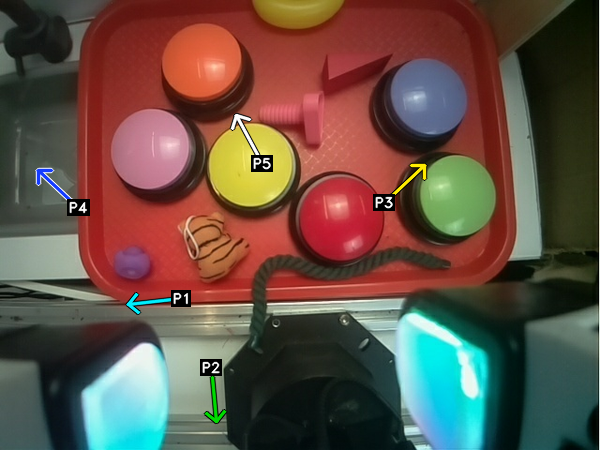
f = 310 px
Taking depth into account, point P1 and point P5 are 20.7 cm apart.
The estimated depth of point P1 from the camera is 28.7 cm.
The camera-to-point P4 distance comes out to 29.5 cm.
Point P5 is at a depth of 29.7 cm.
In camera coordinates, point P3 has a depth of 27.2 cm.
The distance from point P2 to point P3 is 30.2 cm.
